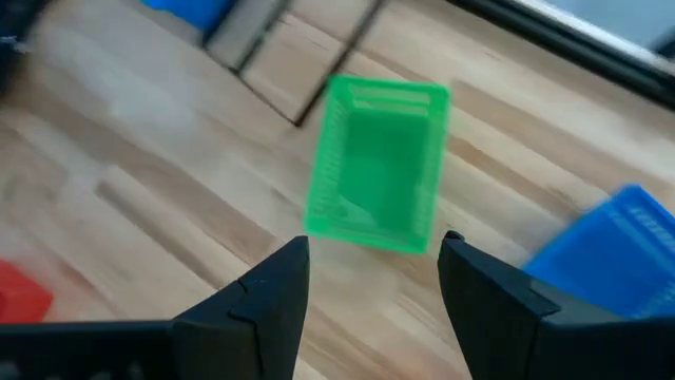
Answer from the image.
- how far to strafe and how far to raise or lower to aim at the blue basket near (x=608, y=262)
a: right 24 cm and up 12 cm
b: left 24 cm and down 12 cm
c: right 24 cm and down 12 cm
d: left 24 cm and up 12 cm
- c
- The green basket near (x=375, y=175) — how far ahead of the fingertips along the approach axis?
a: 8 cm
b: 25 cm
c: 14 cm
d: 47 cm
- b
- Is the gripper going to be short of the blue basket near (x=608, y=262) even after moving 10 cm in the direction it points?
a: No
b: Yes
- b
- Are you pointing at the green basket near (x=375, y=175) closely enough that the miss is under 3 cm?
a: No
b: Yes
- a
